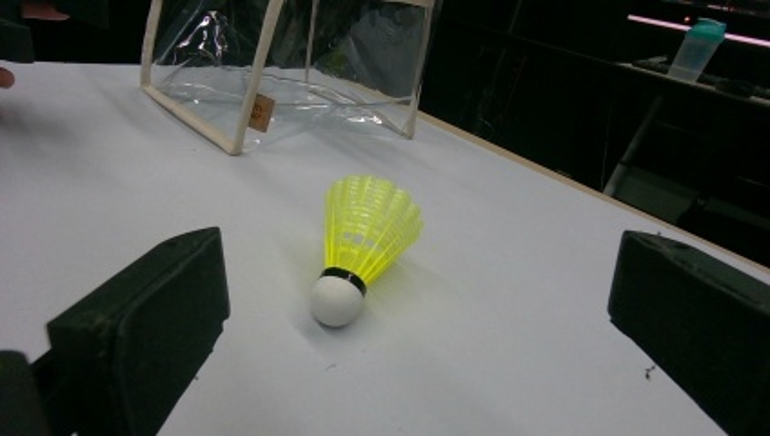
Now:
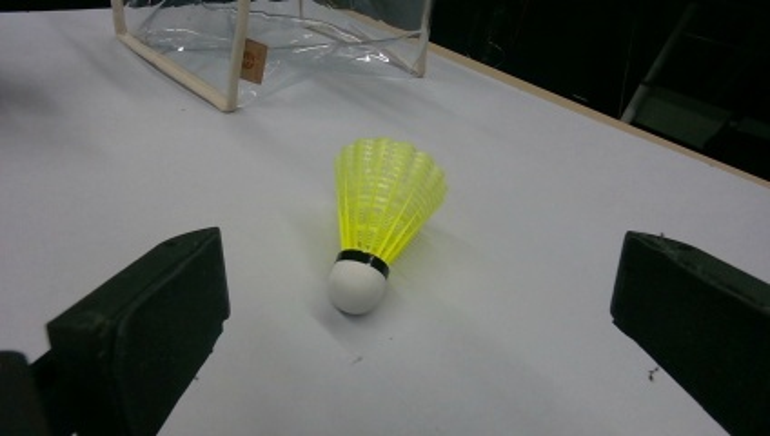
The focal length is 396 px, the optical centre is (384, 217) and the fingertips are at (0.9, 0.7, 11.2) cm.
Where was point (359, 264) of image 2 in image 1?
[340, 280]
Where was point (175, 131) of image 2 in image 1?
[184, 167]
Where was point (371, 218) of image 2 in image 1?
[353, 242]
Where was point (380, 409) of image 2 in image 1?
[349, 409]
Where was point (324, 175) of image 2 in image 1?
[315, 212]
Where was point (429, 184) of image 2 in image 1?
[406, 217]
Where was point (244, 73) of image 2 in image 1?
[252, 122]
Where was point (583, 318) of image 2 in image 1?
[555, 342]
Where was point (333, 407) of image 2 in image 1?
[305, 405]
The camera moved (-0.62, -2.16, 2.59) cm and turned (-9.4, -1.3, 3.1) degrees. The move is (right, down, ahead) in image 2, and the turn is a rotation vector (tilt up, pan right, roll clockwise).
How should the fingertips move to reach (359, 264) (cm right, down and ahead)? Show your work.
In image 1: (340, 280)
Lens distortion: small
Without the rotation = (340, 280) rotated by (9.4, 1.3, -3.1) degrees = (351, 216)
Disparity in y = 216 - 264 = -48 px
Pixels from centre = 216 - 217 = -1 px
Depth = (focal length · move down - pixels from centre · move ahead) / disparity = (396 · (-2.16) - (-1) · 2.59) / (-48) = (-855.36 - (-2.59)) / (-48) = -852.77 / (-48) = 17.8 cm
Right of the camera = (x - centre x) · depth / focal length = (359 - 384) · 17.8 / 396 = -1.1 cm
Down from the camera = (y - centre y) · depth / focal length = (264 - 217) · 17.8 / 396 = 2.1 cm
Offset = (right, down, depth) - fingertips = (-1.1, 2.1, 17.8) - (0.9, 0.7, 11.2) = (-2.0, 1.4, 6.6) cm
Between the fingers? no
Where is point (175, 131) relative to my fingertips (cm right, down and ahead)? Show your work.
In image 1: (184, 167)
Lens distortion: small
Without the rotation = (184, 167) rotated by (9.4, 1.3, -3.1) degrees = (185, 111)
Disparity in y = 111 - 131 = -20 px
Pixels from centre = 111 - 217 = -106 px
Depth = (focal length · move down - pixels from centre · move ahead) / disparity = (396 · (-2.16) - (-106) · 2.59) / (-20) = (-855.36 - (-274.54)) / (-20) = -580.82 / (-20) = 29.0 cm
Right of the camera = (x - centre x) · depth / focal length = (175 - 384) · 29.0 / 396 = -15.3 cm
Down from the camera = (y - centre y) · depth / focal length = (131 - 217) · 29.0 / 396 = -6.3 cm
Offset = (right, down, depth) - fingertips = (-15.3, -6.3, 29.0) - (0.9, 0.7, 11.2) = (-16.2, -7.0, 17.8) cm
Between the fingers? no
